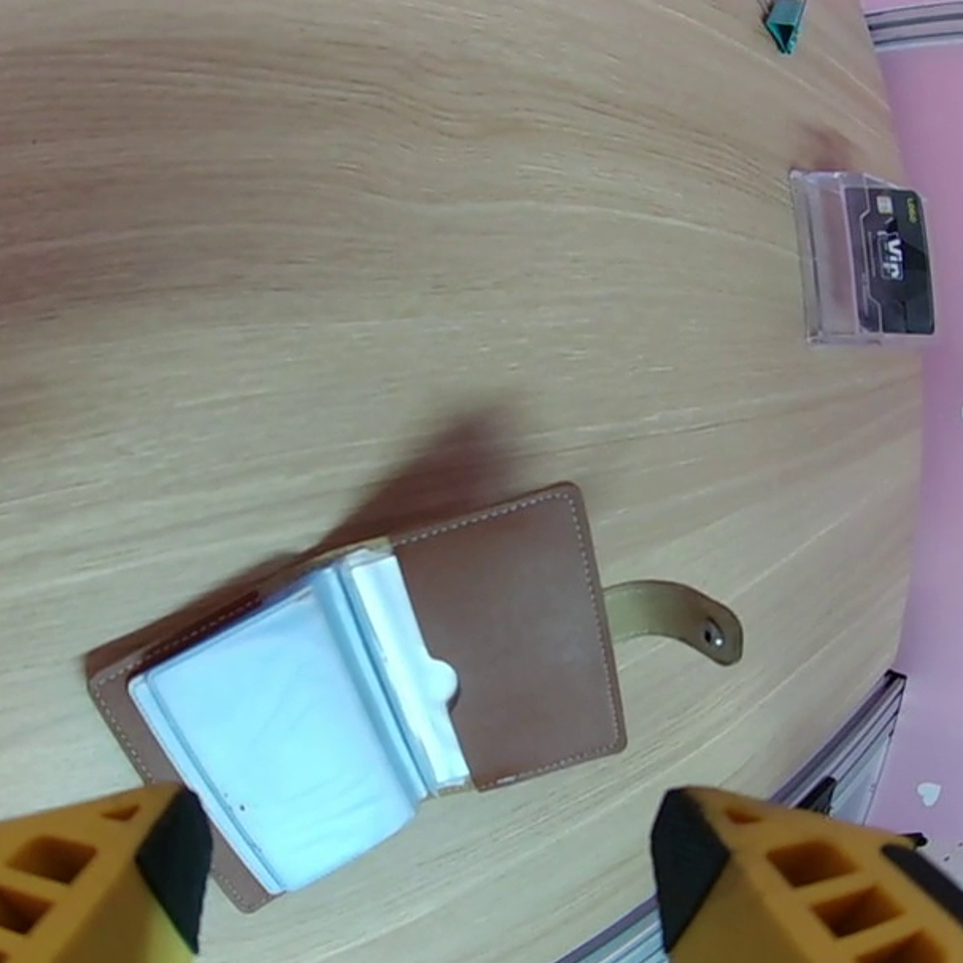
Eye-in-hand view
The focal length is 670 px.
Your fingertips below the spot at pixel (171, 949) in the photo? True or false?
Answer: false
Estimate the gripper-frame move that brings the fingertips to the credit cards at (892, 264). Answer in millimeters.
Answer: right 288 mm / up 70 mm / forward 280 mm
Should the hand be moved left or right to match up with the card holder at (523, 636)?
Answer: right
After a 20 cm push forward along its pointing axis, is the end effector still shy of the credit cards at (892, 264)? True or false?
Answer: true
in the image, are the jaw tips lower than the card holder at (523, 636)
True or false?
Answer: true
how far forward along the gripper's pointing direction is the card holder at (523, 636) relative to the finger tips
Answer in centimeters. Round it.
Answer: 11 cm
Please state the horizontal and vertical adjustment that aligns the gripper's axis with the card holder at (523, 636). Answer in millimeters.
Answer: right 31 mm / down 49 mm
